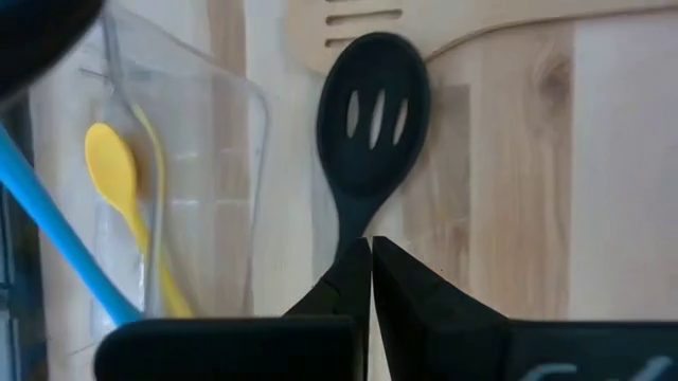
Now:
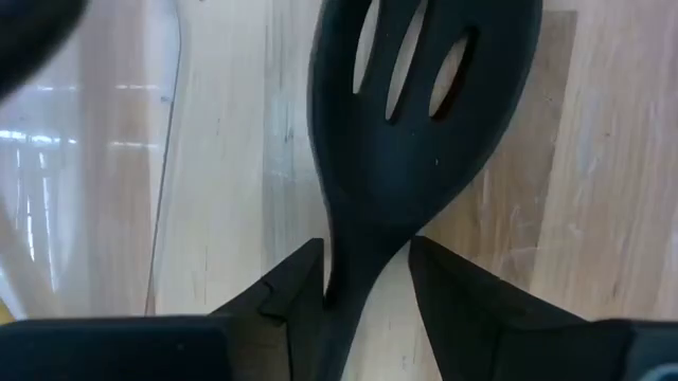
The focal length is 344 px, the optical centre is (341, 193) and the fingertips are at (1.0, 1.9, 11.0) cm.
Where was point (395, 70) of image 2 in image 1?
[373, 123]
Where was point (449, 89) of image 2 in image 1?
[403, 128]
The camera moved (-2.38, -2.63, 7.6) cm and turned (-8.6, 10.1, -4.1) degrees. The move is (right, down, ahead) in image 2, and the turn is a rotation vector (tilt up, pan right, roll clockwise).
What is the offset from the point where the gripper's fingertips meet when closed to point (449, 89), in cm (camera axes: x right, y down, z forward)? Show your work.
In image 1: (403, 128)
Lens distortion: small
With the camera's turn undone = (403, 128) rotated by (8.6, -10.1, 4.1) degrees = (349, 77)
Disparity in x = 349 - 449 = -100 px
Pixels from centre = 349 - 341 = 8 px
Depth = (focal length × move right - pixels from centre × move ahead) / disparity = (344 × (-2.38) - 8 × 7.6) / (-100) = (-818.72 - 60.8) / (-100) = -879.52 / (-100) = 8.8 cm
Right of the camera = (x - centre x) × depth / focal length = (449 - 341) × 8.8 / 344 = 2.8 cm
Down from the camera = (y - centre y) × depth / focal length = (89 - 193) × 8.8 / 344 = -2.7 cm
Offset = (right, down, depth) - fingertips = (2.8, -2.7, 8.8) - (1.0, 1.9, 11.0) = (1.8, -4.6, -2.2) cm
Between the fingers? no
